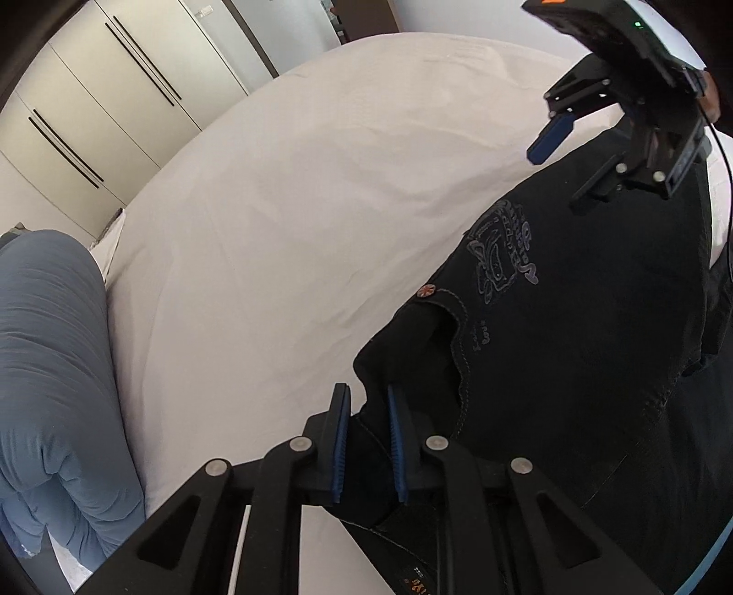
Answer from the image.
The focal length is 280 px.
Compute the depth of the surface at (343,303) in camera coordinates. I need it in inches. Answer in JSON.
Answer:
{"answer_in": 9.5}
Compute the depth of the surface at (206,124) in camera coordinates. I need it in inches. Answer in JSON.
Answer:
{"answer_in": 32.9}
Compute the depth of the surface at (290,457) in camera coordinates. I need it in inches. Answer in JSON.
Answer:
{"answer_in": 2.8}
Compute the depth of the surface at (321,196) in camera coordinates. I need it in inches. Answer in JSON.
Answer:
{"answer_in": 12.1}
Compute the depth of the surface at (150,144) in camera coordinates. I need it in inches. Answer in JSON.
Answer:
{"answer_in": 29.7}
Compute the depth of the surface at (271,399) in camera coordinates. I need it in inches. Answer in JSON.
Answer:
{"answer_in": 9.2}
